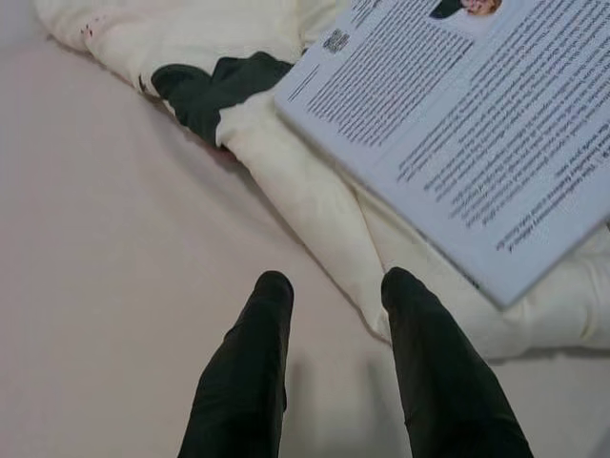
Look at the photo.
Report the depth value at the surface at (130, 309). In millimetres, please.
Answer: ~238 millimetres
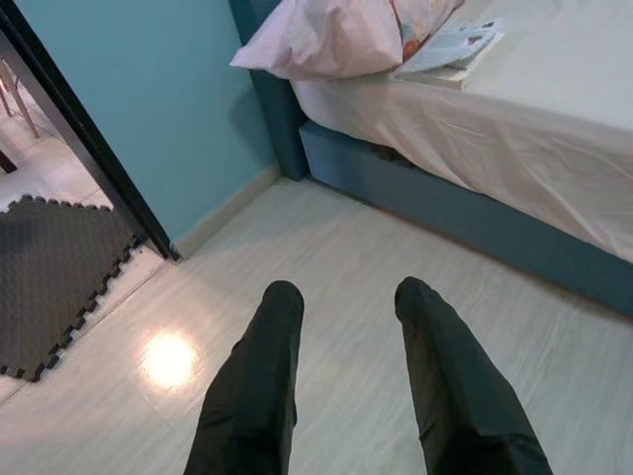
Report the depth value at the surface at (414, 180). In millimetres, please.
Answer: ~954 millimetres
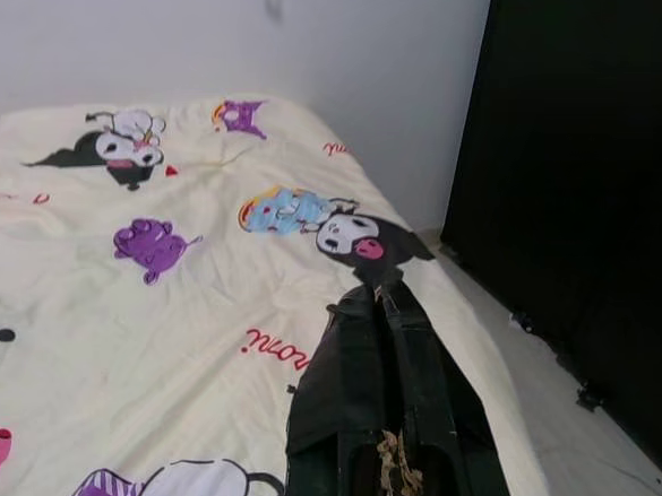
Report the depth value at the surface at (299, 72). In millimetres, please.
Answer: ~954 millimetres
